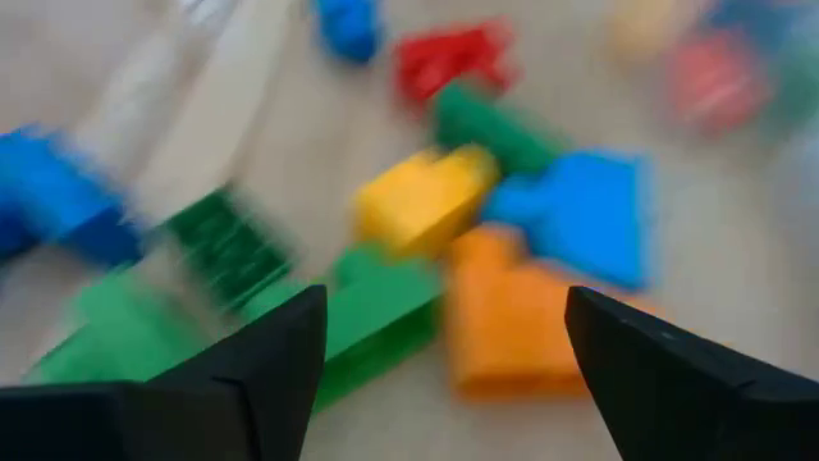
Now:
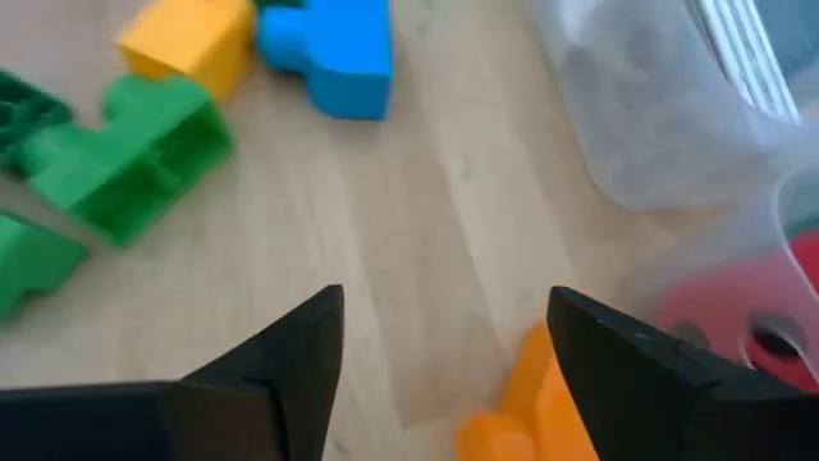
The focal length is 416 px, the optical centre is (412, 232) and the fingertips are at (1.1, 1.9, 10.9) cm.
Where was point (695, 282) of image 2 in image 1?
out of view
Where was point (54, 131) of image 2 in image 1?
[272, 287]
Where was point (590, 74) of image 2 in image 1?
out of view
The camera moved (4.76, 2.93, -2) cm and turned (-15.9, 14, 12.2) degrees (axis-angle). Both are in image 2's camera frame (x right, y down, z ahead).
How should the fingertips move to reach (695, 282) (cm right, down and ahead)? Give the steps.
In image 1: out of view, so can't triangulate
Depth ≈ 14.1 cm
Right of the camera = (x - centre x) · depth / focal length = (695 - 412) · 14.1 / 416 = 9.6 cm
Down from the camera = (y - centre y) · depth / focal length = (282 - 232) · 14.1 / 416 = 1.7 cm
From the fingertips = (right, down, depth) - fingertips = (9.6, 1.7, 14.1) - (1.1, 1.9, 10.9) = (8.5, -0.2, 3.2) cm
If I closed now, would that point be between the fingertips? no
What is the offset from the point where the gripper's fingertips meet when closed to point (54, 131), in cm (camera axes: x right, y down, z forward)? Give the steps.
In image 1: (272, 287)
Lens distortion: small
With the camera's turn undone = (272, 287) rotated by (15.9, -14, -12.2) degrees = (153, 214)
Parallax in x = 153 - 54 = 99 px
Pixels from centre = 153 - 412 = -259 px
Depth = (focal length · move right - pixels from centre · move ahead) / parallax = (416 · 4.76 - (-259) · (-2)) / 99 = (1980.16 - 518) / 99 = 1462.16 / 99 = 14.8 cm
Right of the camera ≈ -12.9 cm
Down from the camera ≈ -3.6 cm
From the fingertips = (right, down, depth) - fingertips = (-12.9, -3.6, 14.8) - (1.1, 1.9, 10.9) = (-14.0, -5.5, 3.9) cm
If I closed now, would that point be between the fingertips? no
